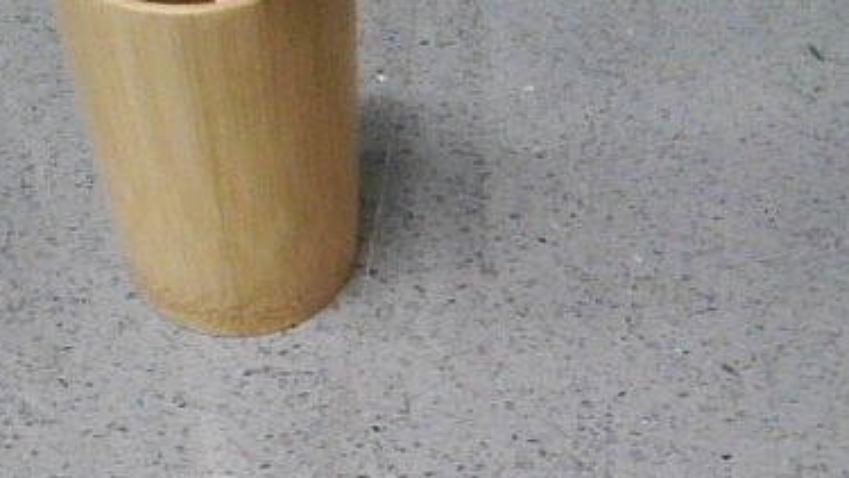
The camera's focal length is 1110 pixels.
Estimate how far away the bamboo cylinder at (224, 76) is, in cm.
29.3
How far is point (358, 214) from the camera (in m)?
0.395
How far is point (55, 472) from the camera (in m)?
0.327
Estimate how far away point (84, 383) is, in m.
0.346
